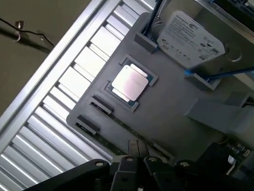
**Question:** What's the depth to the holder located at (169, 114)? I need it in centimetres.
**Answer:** About 27.9 cm.

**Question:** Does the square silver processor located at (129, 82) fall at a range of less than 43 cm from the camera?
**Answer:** yep

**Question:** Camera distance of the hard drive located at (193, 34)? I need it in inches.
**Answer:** Close to 6.8 in.

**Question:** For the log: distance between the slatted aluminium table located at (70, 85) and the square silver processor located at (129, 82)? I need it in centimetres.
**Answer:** 9.4 cm

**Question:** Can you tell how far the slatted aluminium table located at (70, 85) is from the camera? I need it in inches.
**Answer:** It's roughly 11.2 in from the lens.

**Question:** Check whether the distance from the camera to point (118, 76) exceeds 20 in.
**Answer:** nope

